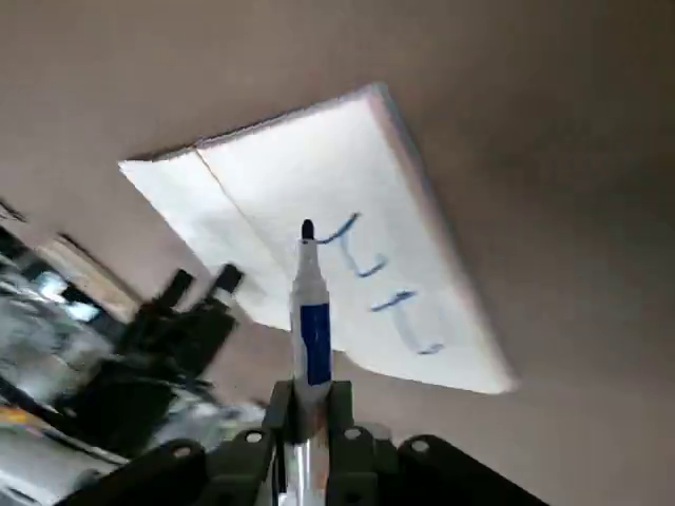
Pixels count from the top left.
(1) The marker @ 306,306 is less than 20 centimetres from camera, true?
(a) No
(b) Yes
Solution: (b)
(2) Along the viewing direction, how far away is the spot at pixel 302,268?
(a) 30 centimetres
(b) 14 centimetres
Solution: (b)
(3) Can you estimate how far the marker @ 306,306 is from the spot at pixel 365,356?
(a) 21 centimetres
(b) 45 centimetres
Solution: (a)
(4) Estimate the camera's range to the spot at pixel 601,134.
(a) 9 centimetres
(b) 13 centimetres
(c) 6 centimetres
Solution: (b)
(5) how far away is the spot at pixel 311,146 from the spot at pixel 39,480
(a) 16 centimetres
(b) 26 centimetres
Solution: (b)
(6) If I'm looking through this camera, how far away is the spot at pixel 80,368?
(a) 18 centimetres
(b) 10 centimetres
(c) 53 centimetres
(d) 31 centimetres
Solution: (d)
